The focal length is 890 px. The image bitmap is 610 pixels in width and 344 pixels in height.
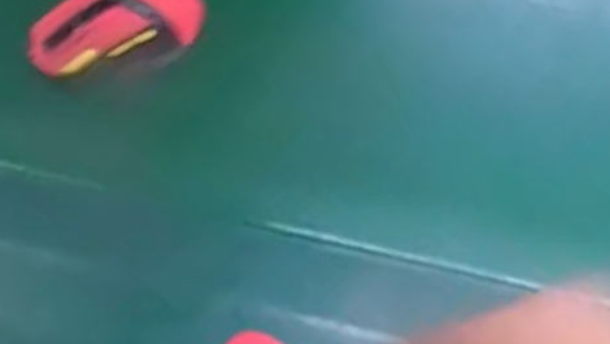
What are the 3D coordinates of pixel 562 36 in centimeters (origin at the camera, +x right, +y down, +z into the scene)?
(18.9, -9.9, 65.9)

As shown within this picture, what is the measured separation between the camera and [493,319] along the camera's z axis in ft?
0.87

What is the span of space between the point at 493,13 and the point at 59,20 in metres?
0.32

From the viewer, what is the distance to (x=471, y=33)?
669 mm

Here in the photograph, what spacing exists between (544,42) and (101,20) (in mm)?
319

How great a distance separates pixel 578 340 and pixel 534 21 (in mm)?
441

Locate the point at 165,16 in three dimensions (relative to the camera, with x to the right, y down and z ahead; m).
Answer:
(-0.100, -0.112, 0.637)

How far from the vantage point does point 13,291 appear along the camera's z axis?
58.9cm

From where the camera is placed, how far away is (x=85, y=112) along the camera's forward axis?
78.0 centimetres

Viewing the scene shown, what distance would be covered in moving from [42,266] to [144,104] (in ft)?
0.77

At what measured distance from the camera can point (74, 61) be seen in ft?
1.98

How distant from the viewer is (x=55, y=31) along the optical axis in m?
0.61

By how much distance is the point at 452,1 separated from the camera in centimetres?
68.0

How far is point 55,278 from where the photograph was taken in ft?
1.95

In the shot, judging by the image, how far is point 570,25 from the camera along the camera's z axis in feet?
2.16

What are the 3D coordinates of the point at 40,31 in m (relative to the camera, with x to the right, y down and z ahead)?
(-0.183, -0.097, 0.614)

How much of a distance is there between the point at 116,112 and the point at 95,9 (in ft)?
0.63
